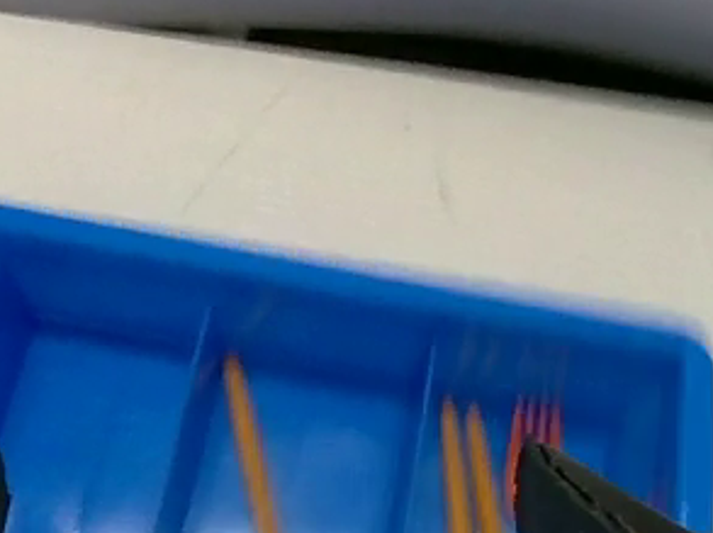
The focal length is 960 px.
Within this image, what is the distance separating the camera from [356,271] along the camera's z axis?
0.328m

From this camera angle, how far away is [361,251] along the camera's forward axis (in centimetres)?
42.6

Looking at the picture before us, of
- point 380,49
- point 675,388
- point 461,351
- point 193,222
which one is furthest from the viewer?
point 380,49

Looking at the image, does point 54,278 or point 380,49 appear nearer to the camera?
point 54,278

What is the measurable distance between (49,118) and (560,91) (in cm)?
24.4

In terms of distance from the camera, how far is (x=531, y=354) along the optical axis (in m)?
0.341

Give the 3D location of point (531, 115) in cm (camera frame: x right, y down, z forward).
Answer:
(8.2, -7.1, 46.7)

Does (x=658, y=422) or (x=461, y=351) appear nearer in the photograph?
(x=658, y=422)

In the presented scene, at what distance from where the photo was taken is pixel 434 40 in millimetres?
478

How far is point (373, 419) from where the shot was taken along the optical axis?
15.11 inches

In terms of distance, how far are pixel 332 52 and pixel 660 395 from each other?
0.811 feet

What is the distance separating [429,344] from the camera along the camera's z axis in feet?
1.136

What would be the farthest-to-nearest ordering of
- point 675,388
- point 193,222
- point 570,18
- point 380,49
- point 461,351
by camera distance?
point 380,49 > point 570,18 > point 193,222 > point 461,351 > point 675,388

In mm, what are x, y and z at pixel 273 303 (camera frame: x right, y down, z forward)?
(-29, 13, 336)

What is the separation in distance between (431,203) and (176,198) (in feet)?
0.379

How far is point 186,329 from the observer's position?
0.363 m

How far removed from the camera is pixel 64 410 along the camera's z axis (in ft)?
1.226

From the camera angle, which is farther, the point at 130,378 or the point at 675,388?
the point at 130,378

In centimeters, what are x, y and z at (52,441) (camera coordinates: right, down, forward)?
(-12.1, 7.0, 36.8)

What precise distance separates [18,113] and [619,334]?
29.1cm

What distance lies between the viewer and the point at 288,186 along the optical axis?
438 millimetres

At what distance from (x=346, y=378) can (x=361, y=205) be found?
91 millimetres

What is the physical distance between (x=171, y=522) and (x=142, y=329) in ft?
0.247
